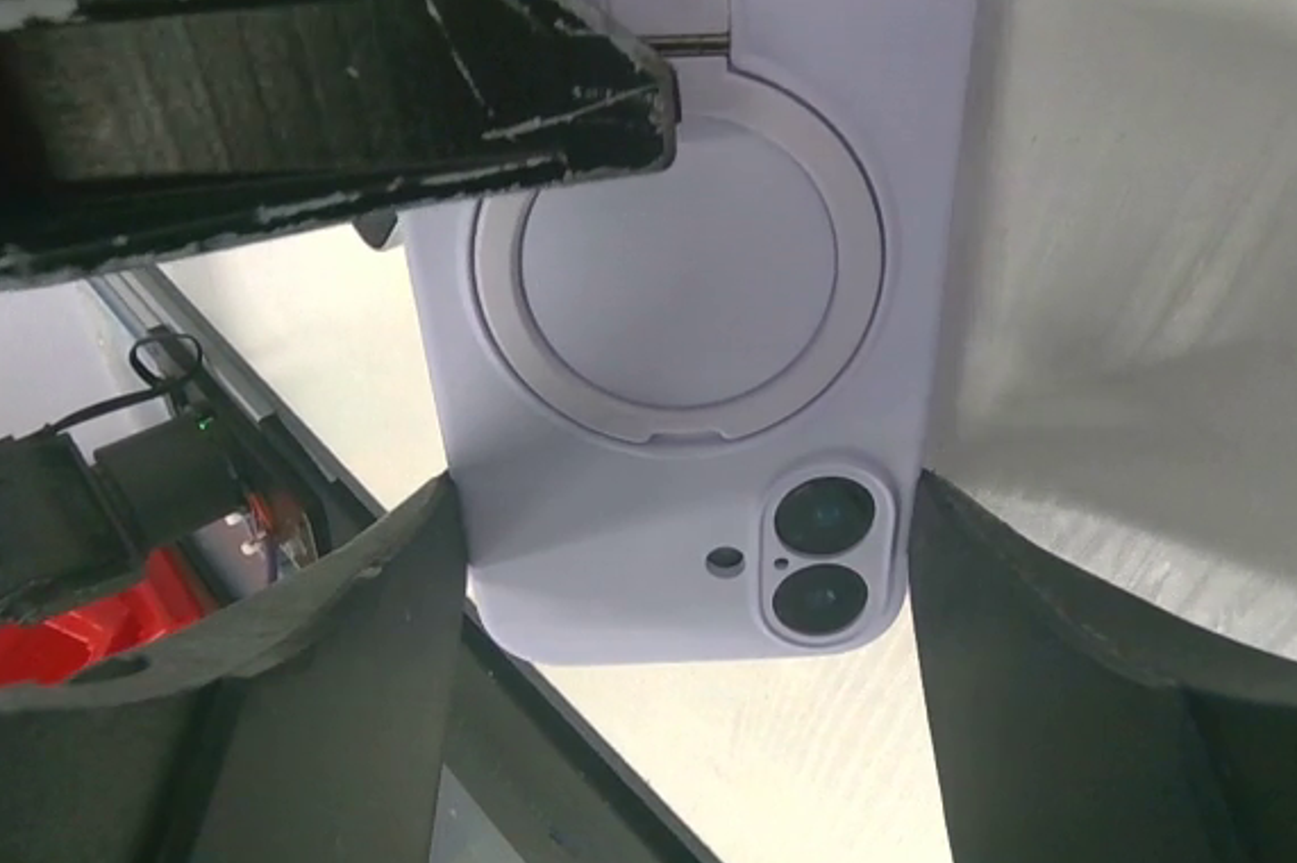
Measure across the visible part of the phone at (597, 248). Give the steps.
Actual size ≈ 7.3 cm
Opposite edges: (407, 248), (946, 248)
Size in the image = 946 - 407 = 539 px
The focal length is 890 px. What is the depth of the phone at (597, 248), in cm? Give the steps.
Depth = focal length · actual size / size in the image = 890 · 7.3 / 539 = 12.1 cm
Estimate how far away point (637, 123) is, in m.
0.096
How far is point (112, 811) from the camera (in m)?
0.056
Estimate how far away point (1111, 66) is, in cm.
10.9
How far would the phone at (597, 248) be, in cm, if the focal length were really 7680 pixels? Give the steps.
Depth = focal length · actual size / size in the image = 7680 · 7.3 / 539 = 104.0 cm
